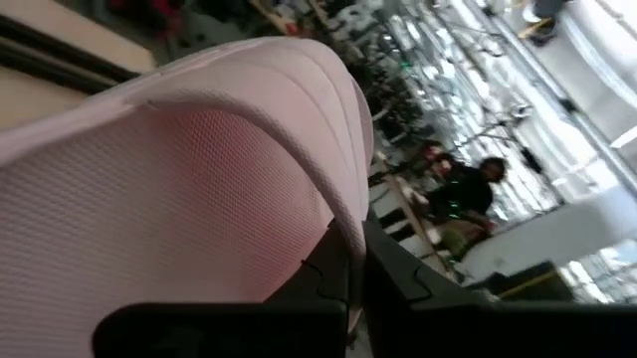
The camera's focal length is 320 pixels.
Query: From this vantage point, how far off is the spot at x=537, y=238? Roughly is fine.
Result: It's about 123 inches away.
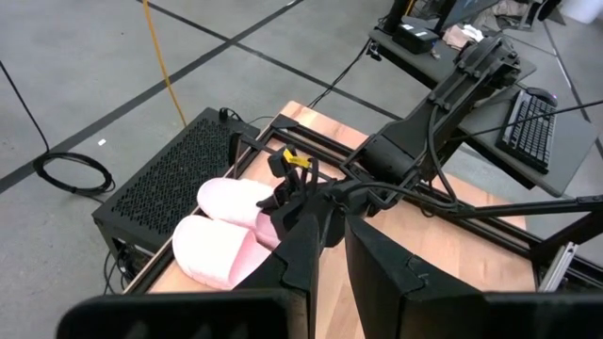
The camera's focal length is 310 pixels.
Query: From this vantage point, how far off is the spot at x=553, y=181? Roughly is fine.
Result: It's about 33 inches away.
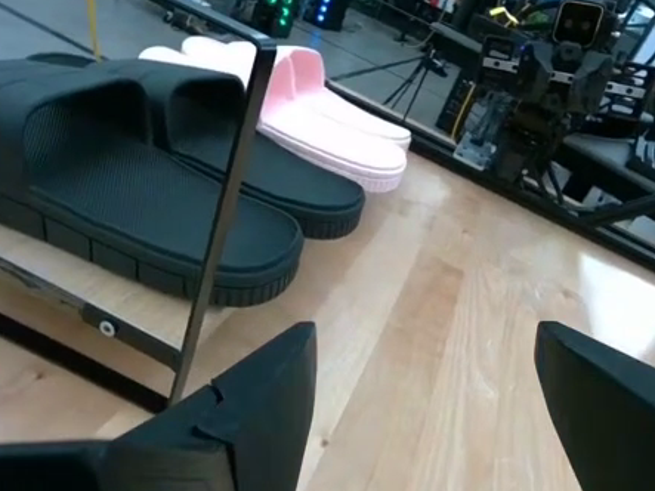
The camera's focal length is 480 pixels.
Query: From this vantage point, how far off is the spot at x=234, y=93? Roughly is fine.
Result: It's about 14 inches away.
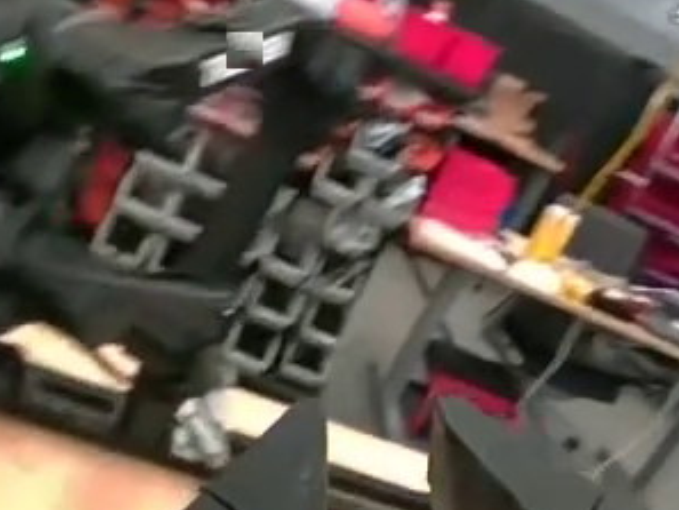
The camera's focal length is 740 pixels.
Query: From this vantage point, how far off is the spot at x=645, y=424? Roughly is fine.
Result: It's about 136 inches away.
